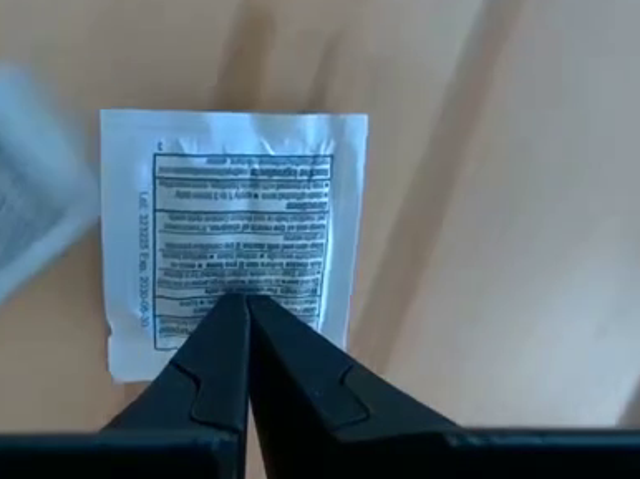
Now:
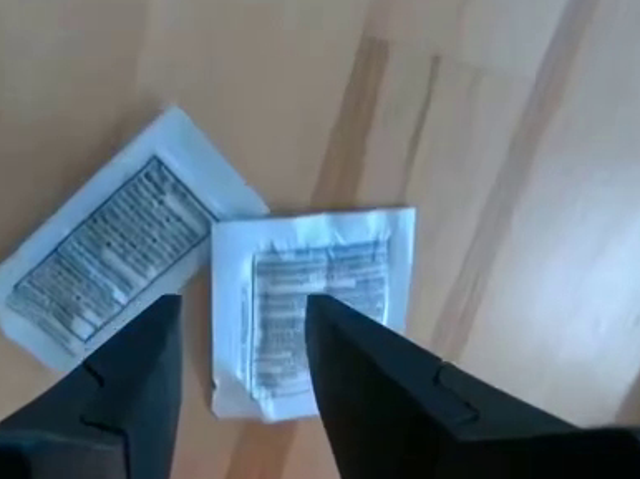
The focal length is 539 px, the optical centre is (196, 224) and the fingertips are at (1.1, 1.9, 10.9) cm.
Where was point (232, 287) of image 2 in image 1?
[129, 200]
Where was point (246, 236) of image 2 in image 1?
[143, 129]
